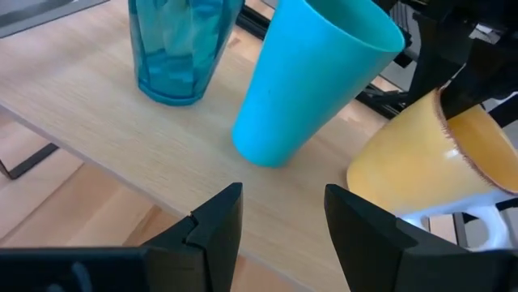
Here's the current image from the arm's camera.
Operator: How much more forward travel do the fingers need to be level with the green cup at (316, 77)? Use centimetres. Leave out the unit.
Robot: 5.8
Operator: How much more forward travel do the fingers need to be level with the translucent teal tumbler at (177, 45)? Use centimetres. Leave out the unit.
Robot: 10.1
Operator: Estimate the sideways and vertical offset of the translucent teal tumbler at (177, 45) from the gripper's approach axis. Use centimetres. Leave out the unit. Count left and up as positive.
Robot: 7.0, 6.1
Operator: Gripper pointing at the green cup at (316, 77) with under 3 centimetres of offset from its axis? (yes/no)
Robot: No.
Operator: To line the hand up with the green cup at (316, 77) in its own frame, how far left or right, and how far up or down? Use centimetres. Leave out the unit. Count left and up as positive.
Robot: -2.1, 4.2
